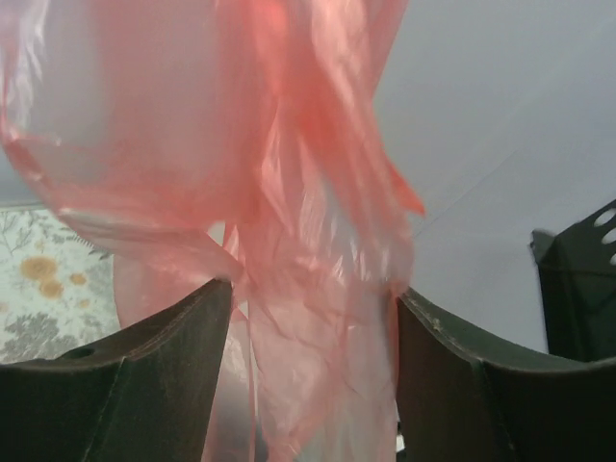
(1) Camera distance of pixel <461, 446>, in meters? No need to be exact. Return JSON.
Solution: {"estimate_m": 0.07}
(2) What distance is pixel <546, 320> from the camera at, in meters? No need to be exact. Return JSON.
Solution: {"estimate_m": 0.35}
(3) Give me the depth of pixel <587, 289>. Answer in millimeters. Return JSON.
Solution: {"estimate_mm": 379}
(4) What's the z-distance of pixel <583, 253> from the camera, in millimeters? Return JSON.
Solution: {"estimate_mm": 425}
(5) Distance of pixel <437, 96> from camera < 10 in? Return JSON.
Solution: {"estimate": false}
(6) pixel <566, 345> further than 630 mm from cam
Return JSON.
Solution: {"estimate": false}
